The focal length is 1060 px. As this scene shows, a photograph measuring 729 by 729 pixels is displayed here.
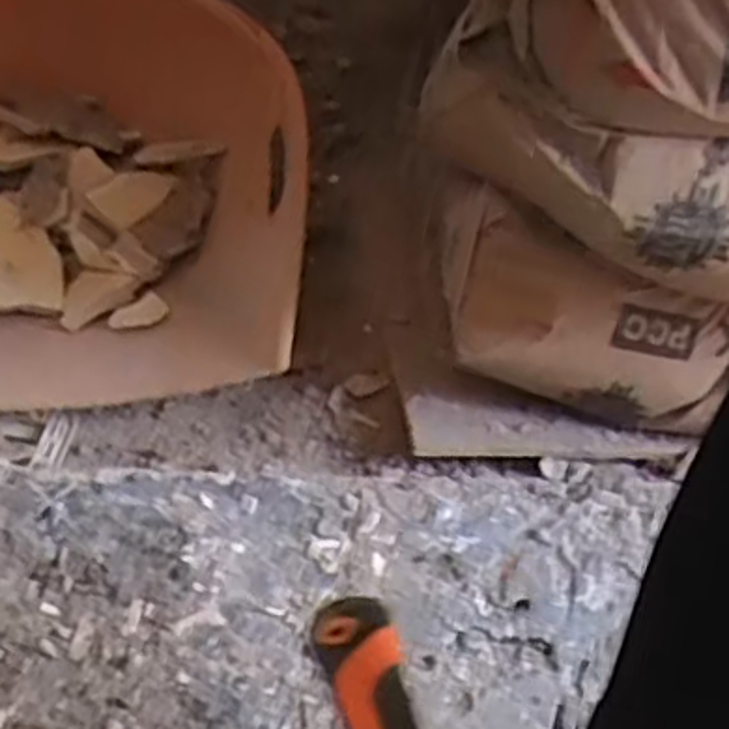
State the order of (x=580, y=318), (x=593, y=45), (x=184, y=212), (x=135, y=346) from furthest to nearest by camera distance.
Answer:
(x=184, y=212)
(x=135, y=346)
(x=580, y=318)
(x=593, y=45)

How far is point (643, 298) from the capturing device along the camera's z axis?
0.688m

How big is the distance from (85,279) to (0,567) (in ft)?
0.994

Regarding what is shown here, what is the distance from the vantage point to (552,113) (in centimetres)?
56.8

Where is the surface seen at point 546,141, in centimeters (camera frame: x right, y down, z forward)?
(9.6, -11.7, 57.6)

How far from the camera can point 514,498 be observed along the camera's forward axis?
645 millimetres

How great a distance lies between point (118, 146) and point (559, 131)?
1.596ft

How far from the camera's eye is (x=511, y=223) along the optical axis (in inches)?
26.59

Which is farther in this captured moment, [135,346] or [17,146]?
[17,146]

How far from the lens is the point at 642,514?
2.107 feet

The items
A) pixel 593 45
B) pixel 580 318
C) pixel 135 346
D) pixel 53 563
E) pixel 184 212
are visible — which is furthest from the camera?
pixel 184 212

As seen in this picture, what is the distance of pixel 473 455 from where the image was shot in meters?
0.741

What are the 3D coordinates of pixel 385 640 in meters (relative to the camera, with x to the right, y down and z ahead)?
(0.009, 0.115, 0.434)

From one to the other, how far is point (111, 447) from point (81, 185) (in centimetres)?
24.3

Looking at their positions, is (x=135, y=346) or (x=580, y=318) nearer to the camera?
(x=580, y=318)

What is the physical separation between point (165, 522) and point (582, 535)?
0.818 feet

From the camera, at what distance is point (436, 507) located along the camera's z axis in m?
0.635

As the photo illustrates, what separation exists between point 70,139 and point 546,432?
0.474m

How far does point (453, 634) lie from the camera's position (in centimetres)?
58.6

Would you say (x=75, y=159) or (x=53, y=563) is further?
(x=75, y=159)

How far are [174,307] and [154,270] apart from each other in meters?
0.039

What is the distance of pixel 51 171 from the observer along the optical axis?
0.874m

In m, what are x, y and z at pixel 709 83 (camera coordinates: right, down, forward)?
(0.172, -0.139, 0.548)
